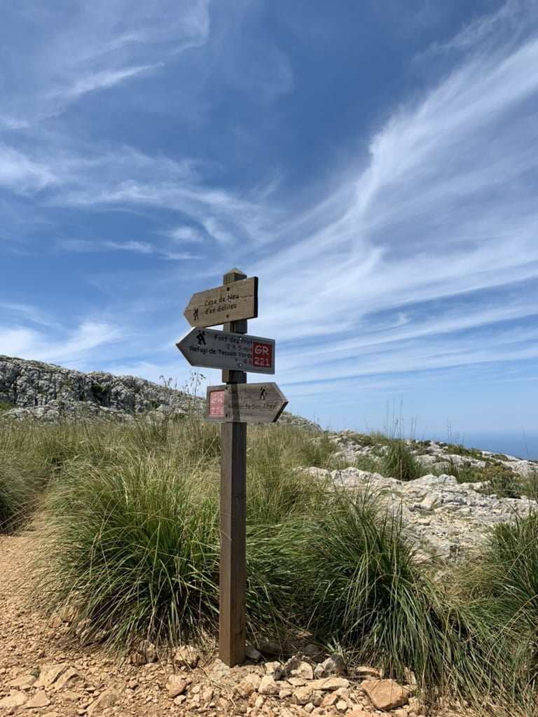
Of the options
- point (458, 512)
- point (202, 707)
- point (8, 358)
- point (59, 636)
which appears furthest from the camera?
point (8, 358)

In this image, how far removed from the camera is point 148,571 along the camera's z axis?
333 centimetres

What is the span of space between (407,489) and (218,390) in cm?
519

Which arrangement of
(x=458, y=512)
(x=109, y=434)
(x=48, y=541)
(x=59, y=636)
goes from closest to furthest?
(x=59, y=636)
(x=48, y=541)
(x=458, y=512)
(x=109, y=434)

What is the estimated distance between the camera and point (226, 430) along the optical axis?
320 cm

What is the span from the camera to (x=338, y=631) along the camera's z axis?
3428 mm

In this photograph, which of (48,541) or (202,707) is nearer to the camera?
(202,707)

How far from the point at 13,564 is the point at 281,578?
2.76m

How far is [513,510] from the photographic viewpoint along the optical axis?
14.9 feet

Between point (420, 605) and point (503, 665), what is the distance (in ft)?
1.93

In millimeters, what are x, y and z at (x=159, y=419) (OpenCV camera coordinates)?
(-1866, 1032, 8188)

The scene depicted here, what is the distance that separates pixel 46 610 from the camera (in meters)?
3.54

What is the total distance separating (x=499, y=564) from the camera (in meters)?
3.69

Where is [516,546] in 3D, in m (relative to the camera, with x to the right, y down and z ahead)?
(1.94, 1.47, 3.77)

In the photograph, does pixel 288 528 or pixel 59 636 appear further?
pixel 288 528

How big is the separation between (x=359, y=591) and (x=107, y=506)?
1995mm

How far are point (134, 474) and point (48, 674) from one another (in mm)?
1540

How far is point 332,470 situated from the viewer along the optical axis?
8.02m

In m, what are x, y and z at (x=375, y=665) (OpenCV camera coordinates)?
(0.70, 2.00, 3.14)

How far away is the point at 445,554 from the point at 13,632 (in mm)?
3642

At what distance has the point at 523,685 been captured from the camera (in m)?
2.95

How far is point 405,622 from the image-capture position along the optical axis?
3189 millimetres

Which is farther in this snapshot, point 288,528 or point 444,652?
point 288,528
